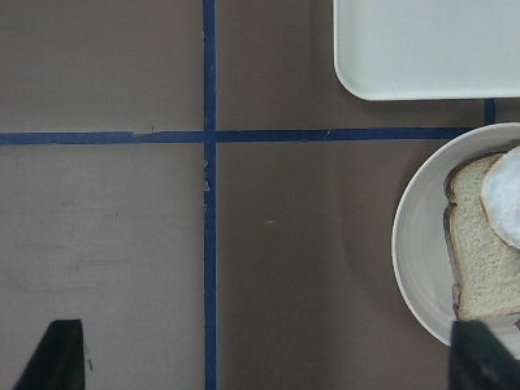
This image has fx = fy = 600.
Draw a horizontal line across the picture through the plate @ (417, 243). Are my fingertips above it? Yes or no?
No.
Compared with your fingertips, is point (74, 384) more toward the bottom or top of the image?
Bottom.
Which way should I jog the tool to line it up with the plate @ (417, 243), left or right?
Right.
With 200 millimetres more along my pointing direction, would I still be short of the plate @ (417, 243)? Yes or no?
Yes.
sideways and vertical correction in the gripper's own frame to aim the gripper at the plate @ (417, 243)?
Right: 155 millimetres; down: 86 millimetres.
